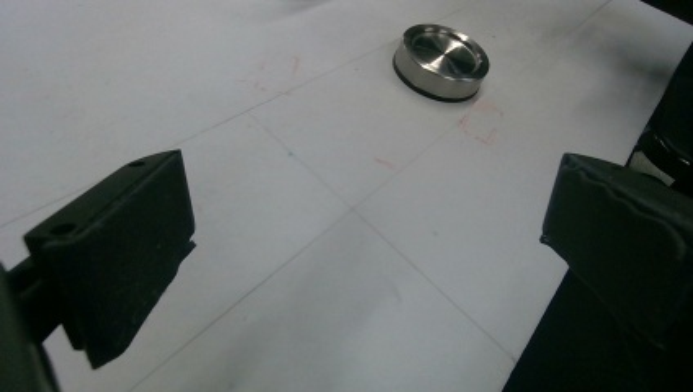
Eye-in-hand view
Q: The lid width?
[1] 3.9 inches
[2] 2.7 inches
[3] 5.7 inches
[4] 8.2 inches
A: [2]
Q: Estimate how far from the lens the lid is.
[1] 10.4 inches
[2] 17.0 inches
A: [1]
